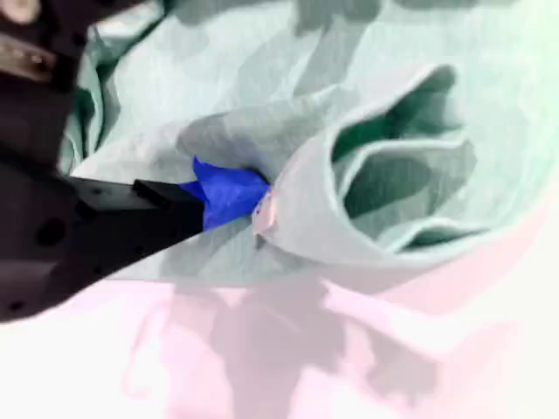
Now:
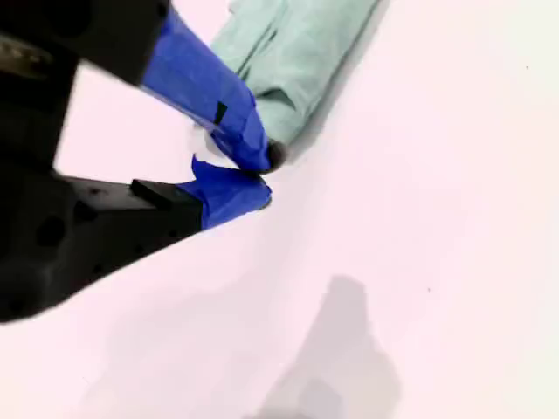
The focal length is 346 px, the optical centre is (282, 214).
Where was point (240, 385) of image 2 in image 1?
out of view
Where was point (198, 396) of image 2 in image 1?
out of view
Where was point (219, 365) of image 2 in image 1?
out of view
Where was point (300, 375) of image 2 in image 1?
out of view
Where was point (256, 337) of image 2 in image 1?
out of view
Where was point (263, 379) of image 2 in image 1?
out of view
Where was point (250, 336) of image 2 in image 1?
out of view
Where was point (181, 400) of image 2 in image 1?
out of view
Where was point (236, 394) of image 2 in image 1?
out of view
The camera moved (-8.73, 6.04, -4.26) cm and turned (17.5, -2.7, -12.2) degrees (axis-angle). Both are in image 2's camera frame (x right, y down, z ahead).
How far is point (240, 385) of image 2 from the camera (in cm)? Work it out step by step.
Same point in image 1: out of view, so can't triangulate
Estimated depth ≈ 16.3 cm
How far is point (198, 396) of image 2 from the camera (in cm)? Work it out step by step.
Same point in image 1: out of view, so can't triangulate
Estimated depth ≈ 16.8 cm
